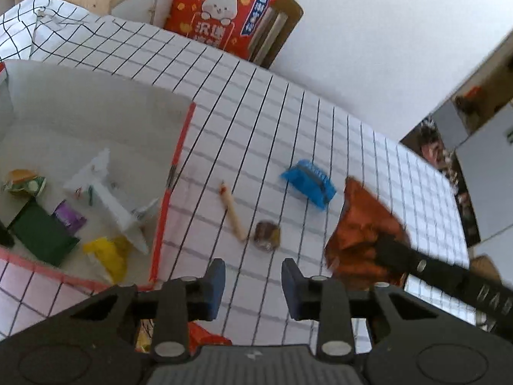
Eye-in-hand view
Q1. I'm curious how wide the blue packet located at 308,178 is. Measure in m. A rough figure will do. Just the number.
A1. 0.05

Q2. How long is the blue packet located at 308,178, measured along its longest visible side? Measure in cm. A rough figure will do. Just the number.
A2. 8

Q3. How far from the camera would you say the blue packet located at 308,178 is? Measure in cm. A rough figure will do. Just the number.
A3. 41

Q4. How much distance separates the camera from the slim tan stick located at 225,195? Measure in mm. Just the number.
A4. 374

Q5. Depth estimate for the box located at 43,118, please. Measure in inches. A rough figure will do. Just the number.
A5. 12

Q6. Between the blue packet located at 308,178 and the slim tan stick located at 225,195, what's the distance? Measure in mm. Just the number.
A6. 123

